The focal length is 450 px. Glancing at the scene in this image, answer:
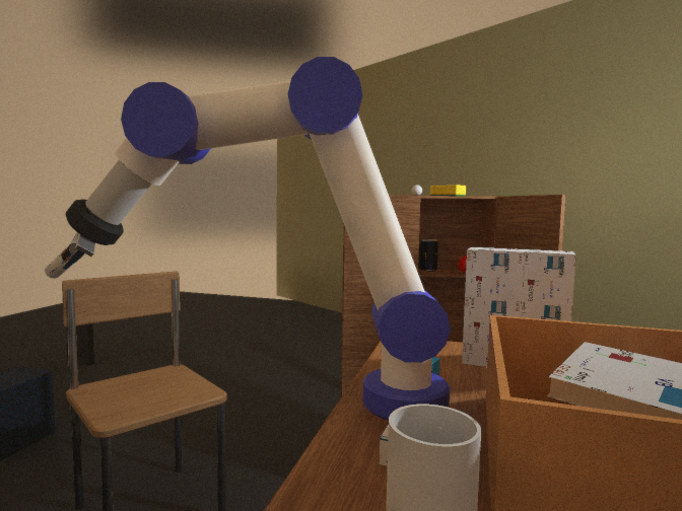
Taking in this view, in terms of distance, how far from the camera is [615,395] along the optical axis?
0.44 meters

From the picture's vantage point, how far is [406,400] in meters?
0.56

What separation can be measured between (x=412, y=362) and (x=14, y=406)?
2.15 meters

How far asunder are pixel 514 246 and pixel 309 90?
4.080 feet

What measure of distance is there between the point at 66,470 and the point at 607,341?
6.938ft

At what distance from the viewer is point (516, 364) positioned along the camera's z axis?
631 millimetres

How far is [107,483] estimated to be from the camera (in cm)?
132.0

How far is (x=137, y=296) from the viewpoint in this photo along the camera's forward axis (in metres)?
1.72

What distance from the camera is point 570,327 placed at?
0.61 m

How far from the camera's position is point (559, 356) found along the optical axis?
615 mm

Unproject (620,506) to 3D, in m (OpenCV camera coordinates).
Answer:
(0.202, 0.182, 0.339)

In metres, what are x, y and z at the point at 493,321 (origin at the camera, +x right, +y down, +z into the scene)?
(0.199, 0.087, 0.602)

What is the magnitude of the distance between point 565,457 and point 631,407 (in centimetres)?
13.5

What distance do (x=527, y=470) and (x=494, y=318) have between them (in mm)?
284

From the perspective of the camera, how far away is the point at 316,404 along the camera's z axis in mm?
2592

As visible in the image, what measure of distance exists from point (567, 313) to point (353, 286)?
101.3cm

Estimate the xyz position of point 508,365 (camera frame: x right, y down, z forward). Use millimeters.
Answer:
(230, 151, 634)

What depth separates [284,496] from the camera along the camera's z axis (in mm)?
417
